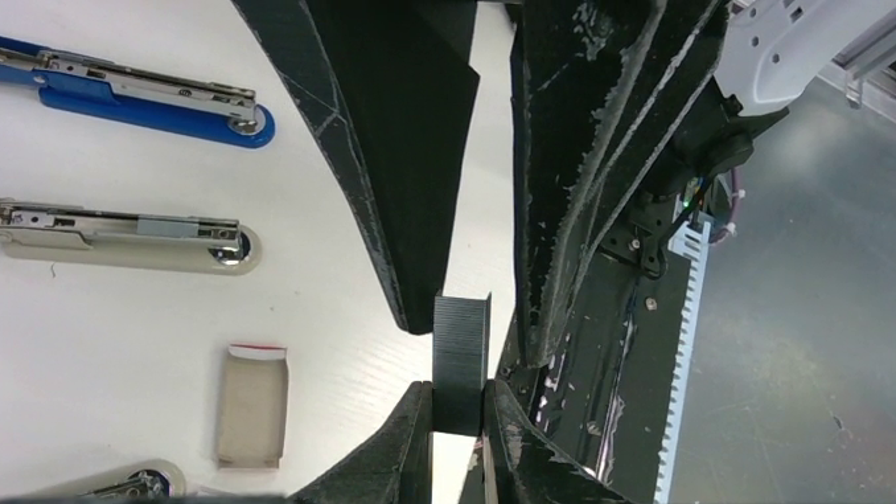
**Quick sanity check: is the blue stapler closer than 60 cm to the end effector tips?**
yes

